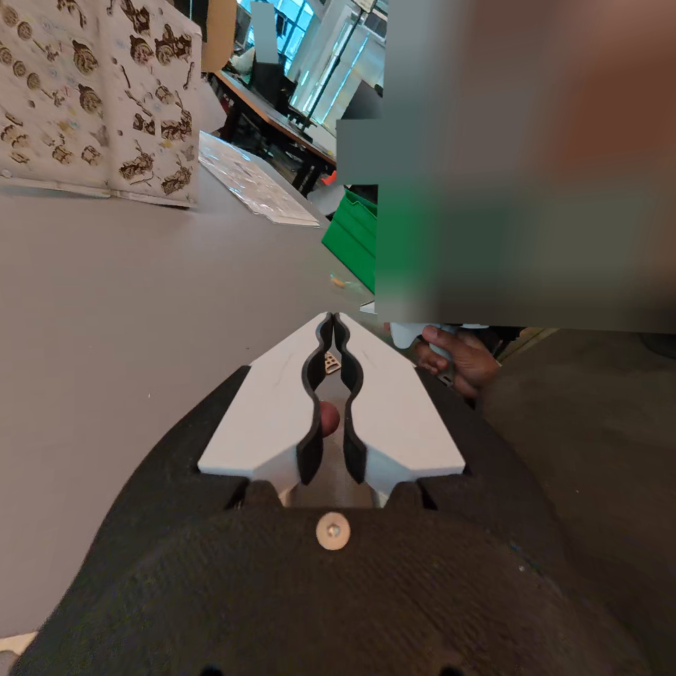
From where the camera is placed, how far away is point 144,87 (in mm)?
256

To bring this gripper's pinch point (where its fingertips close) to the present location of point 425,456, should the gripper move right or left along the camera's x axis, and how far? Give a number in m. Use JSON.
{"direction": "right", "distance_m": 0.021}

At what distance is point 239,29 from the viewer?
10.203 ft

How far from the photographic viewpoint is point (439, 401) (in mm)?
82

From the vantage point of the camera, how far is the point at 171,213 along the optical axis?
309 millimetres

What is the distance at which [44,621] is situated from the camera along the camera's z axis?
92mm

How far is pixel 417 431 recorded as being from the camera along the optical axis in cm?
7.3

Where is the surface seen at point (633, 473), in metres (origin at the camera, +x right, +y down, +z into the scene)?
(0.169, 0.077, 0.162)

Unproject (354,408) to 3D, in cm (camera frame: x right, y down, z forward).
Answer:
(0.4, 2.0, 7.9)

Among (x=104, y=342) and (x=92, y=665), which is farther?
(x=104, y=342)

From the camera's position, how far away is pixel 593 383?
0.216 metres

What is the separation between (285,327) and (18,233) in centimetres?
19.3

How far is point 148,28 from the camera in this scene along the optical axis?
244 mm

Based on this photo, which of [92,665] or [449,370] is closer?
[92,665]

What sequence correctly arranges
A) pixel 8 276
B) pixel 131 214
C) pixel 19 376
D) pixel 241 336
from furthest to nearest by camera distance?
1. pixel 131 214
2. pixel 241 336
3. pixel 8 276
4. pixel 19 376

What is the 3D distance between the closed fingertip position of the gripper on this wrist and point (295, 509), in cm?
11.0

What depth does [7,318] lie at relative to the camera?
0.478 ft

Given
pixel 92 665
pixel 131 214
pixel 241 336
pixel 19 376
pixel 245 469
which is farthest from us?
pixel 131 214

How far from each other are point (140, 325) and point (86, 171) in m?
0.160

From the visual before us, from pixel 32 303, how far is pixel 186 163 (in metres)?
0.229

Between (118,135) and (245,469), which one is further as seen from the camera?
(118,135)

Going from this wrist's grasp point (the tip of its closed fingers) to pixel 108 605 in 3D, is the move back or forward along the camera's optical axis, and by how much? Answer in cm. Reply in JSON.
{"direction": "back", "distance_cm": 11.1}

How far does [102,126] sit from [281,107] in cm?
363.9

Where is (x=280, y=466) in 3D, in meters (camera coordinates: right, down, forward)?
(-0.013, 0.030, 0.066)

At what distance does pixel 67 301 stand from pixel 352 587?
21.7 cm

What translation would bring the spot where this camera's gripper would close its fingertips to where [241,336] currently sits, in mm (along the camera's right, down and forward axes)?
(-82, 13, 88)

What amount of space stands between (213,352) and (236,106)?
2.561 m
